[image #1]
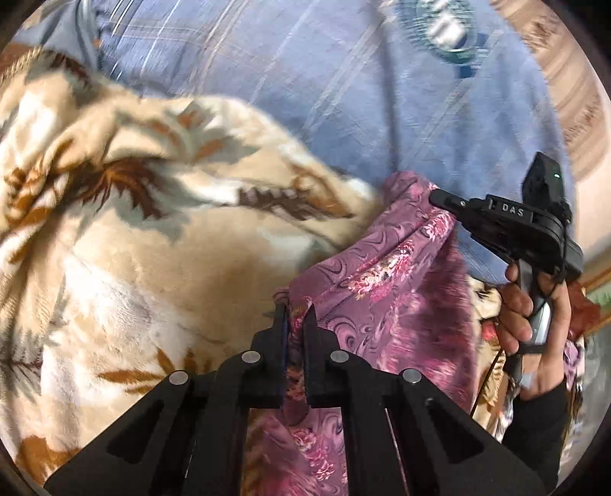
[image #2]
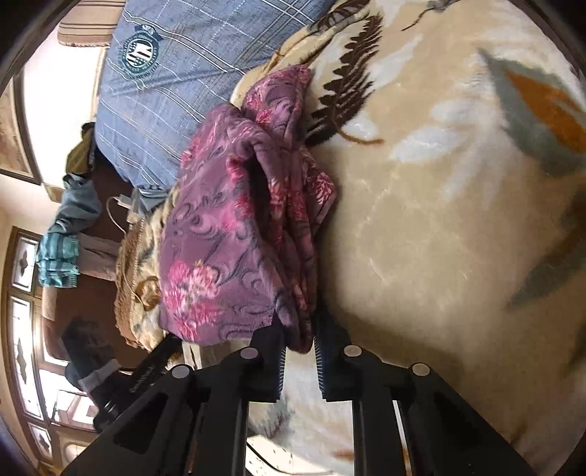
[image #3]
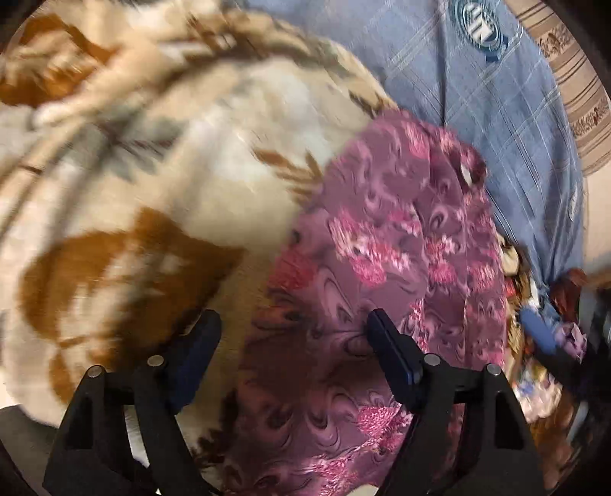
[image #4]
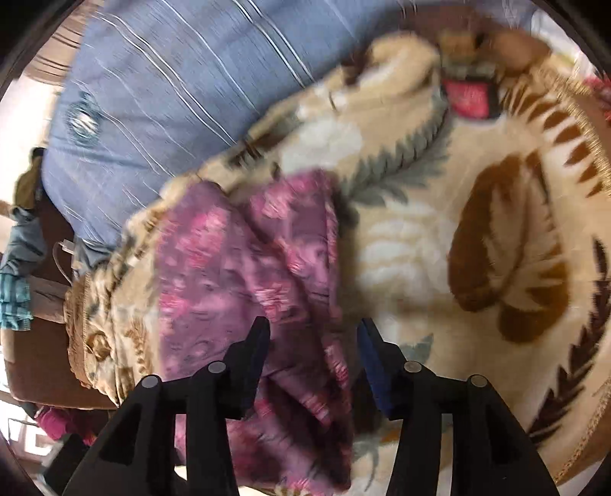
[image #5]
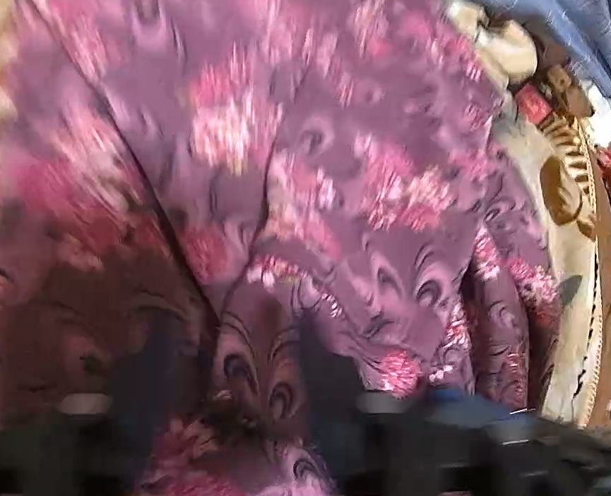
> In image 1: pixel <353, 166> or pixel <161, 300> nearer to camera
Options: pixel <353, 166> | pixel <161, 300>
pixel <161, 300>
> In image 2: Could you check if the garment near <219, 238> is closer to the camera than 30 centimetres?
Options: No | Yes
Yes
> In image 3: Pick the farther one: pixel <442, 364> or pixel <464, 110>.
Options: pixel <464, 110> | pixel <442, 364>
pixel <464, 110>
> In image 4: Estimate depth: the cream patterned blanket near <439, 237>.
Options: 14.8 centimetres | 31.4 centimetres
14.8 centimetres
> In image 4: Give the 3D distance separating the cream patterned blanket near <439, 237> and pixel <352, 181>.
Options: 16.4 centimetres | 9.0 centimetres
9.0 centimetres
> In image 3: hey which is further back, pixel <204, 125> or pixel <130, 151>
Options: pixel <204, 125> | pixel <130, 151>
pixel <204, 125>
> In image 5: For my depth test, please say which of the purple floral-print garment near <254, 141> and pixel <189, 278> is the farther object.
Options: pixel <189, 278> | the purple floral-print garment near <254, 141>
the purple floral-print garment near <254, 141>
